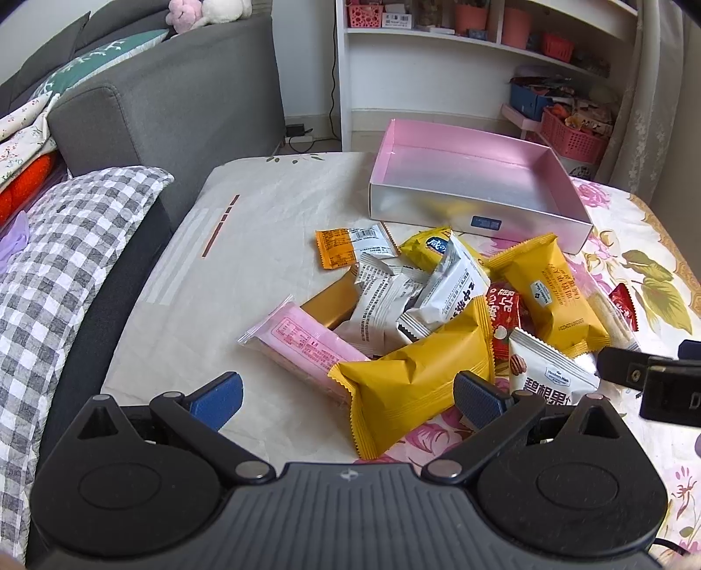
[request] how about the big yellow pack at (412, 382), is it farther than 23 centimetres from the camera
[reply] Nope
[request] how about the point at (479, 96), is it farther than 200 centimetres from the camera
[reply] Nope
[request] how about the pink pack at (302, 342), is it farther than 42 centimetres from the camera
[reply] Nope
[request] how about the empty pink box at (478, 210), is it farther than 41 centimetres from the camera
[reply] Nope
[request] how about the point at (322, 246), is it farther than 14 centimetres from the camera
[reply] Yep
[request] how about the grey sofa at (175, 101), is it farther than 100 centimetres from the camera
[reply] Nope
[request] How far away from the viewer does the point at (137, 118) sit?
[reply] 34.0 centimetres
